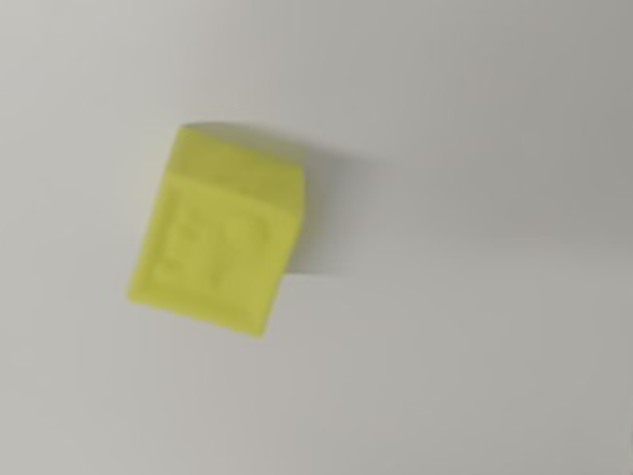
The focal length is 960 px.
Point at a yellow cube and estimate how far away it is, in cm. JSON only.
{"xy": [231, 201], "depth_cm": 34.8}
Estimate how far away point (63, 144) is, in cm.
39.9
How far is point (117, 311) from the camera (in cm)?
42.4
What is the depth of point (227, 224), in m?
0.349
